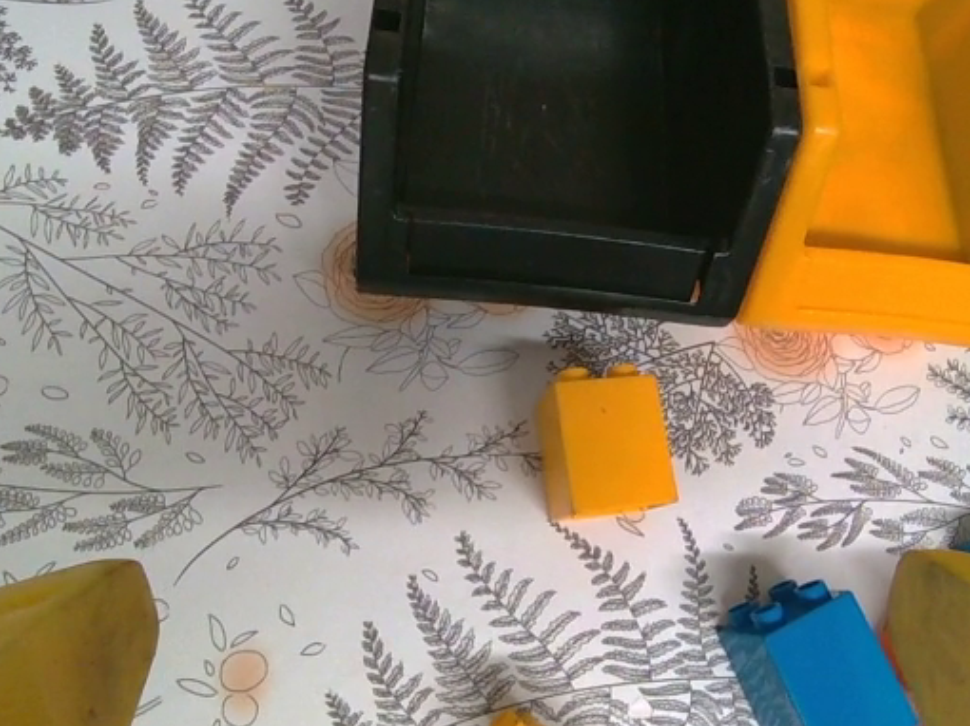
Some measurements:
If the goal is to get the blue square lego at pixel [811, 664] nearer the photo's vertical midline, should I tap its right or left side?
Right.
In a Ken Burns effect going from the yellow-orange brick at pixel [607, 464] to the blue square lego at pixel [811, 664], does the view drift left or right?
Right.
